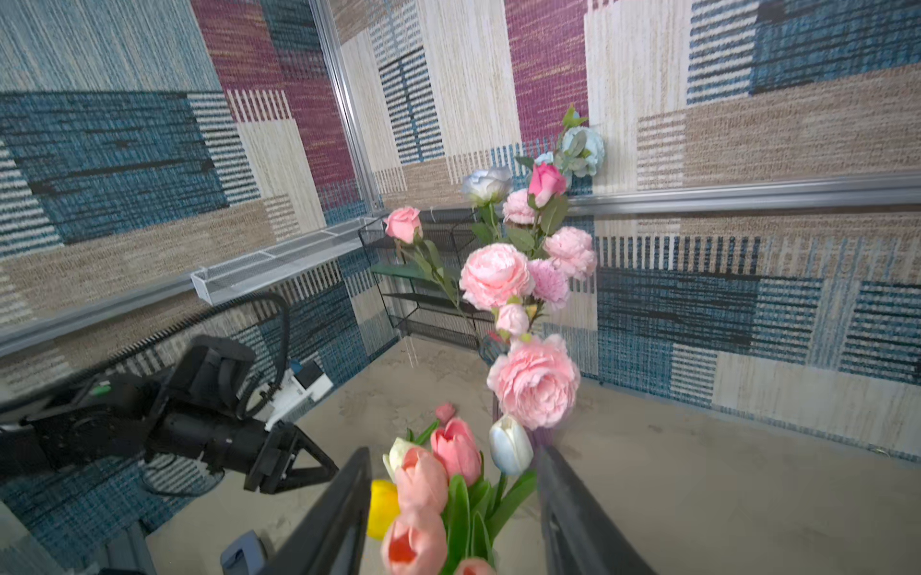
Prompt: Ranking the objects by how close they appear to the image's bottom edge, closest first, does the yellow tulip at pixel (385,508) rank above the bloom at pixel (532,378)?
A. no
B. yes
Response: B

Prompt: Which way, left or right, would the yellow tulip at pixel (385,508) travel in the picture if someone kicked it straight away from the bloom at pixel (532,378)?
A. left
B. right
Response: A

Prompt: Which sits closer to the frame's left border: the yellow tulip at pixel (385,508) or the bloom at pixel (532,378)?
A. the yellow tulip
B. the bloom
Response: A

